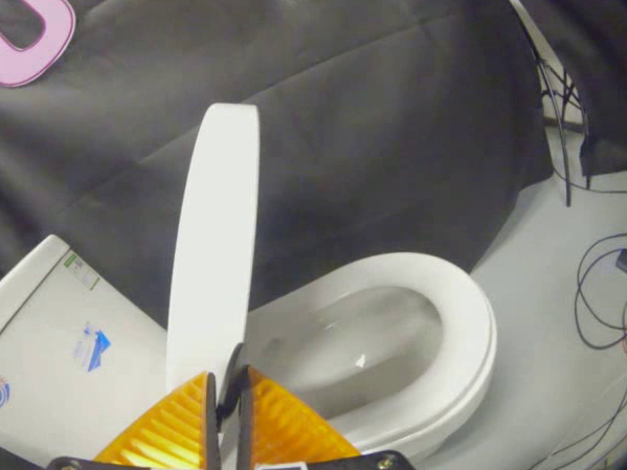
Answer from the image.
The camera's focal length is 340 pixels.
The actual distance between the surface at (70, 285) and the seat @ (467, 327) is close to 445 mm.
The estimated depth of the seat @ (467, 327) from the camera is 300 mm.
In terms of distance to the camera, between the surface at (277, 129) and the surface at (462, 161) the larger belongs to the surface at (462, 161).
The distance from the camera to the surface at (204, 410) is 98 mm.
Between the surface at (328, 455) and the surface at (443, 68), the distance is 754 mm.
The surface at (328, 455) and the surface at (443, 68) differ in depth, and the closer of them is the surface at (328, 455).
